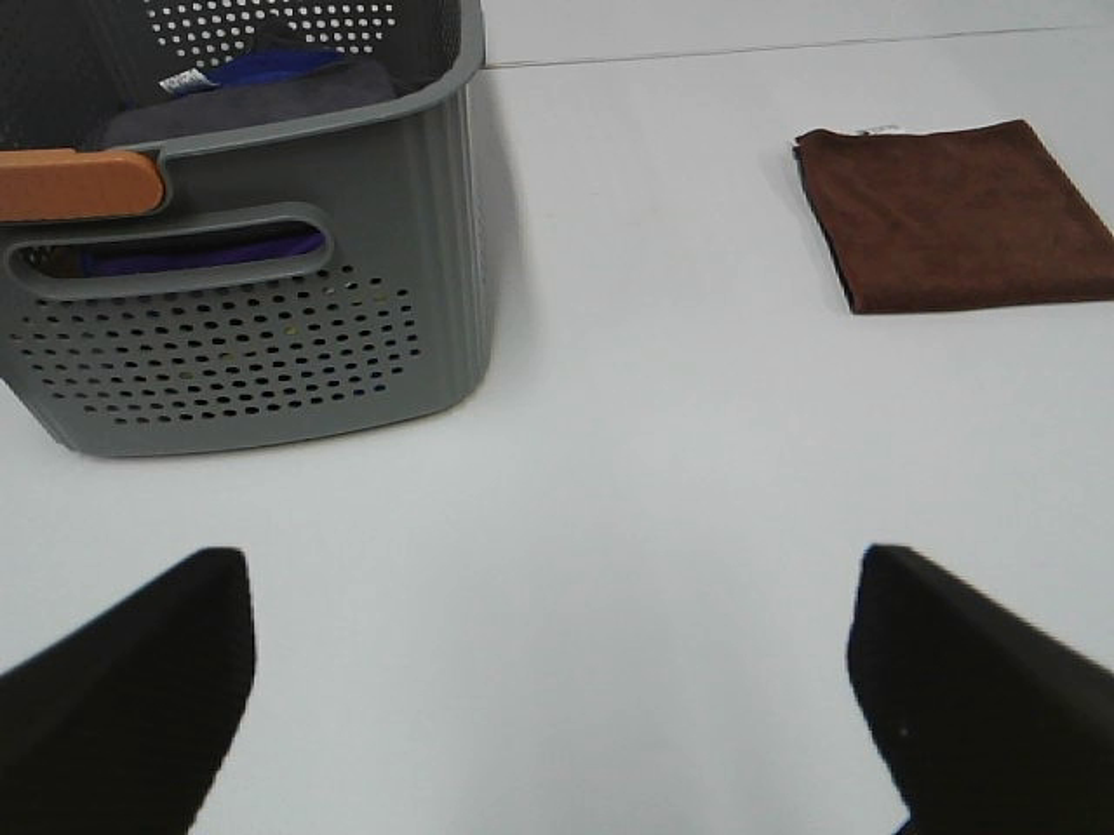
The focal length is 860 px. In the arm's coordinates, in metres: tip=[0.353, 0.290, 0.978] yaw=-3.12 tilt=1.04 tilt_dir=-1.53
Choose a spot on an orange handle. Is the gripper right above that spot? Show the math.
Orange handle: at (79, 183)
Spot straight below the gripper: below the image
Error right in the image: about -0.157 m
Error up in the image: about 0.178 m
Image right, in the arm's axes = (cos(yaw), sin(yaw)) = (cos(-3.12), sin(-3.12)) = (-1.000, -0.022)
Image up, in the arm's axes = (-sin(yaw), cos(yaw)) = (0.022, -1.000)
Move = error right * image right + error up * image up = -0.157 * (-1.000, -0.022) + 0.178 * (0.022, -1.000) = (0.161, -0.175) m
New position = tip + move = (0.353, 0.290) + (0.161, -0.175) = (0.514, 0.115) m
Length of the move = sqrt(0.161^2 + (-0.175)^2) = 0.238 m
Lined up (within 0.02 m)? 0.238 >= 0.02, so no
